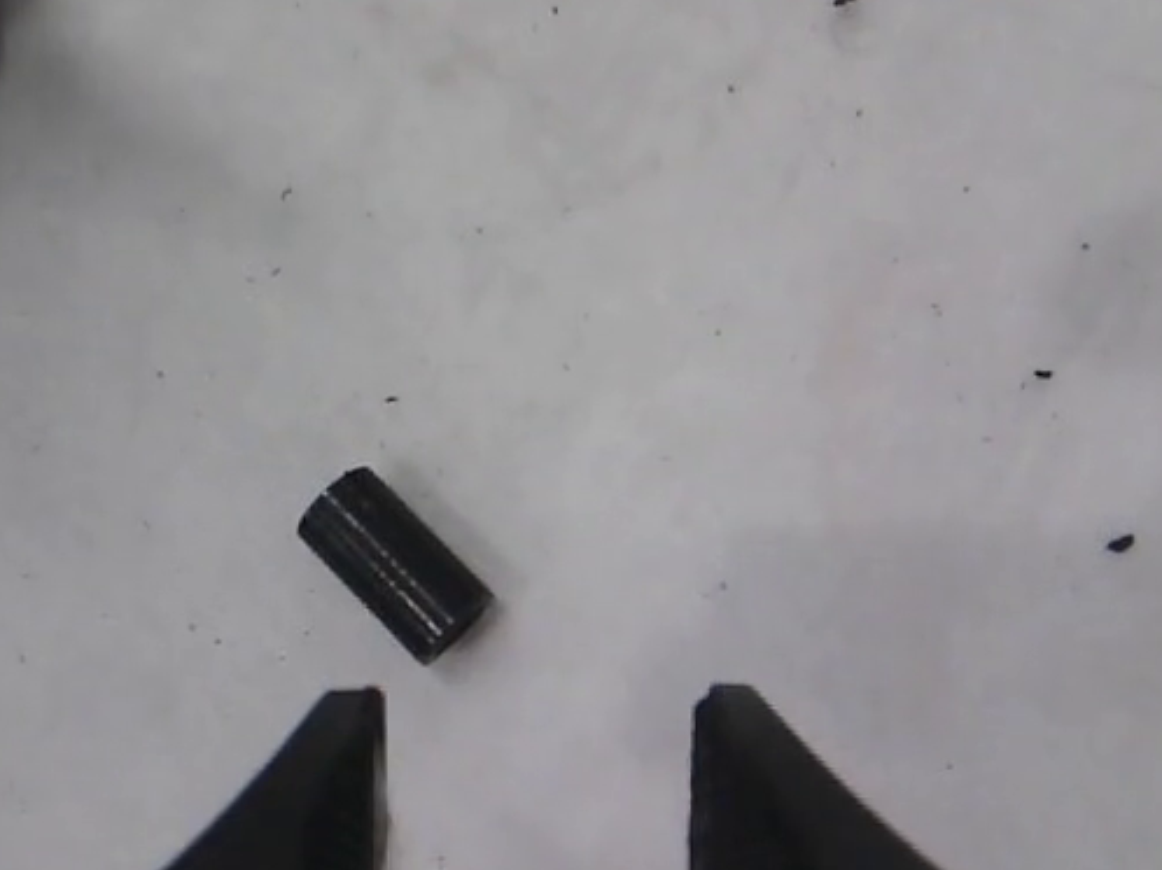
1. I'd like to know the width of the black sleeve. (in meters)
0.017 m
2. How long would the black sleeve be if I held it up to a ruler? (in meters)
0.036 m
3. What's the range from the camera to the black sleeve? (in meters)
0.199 m
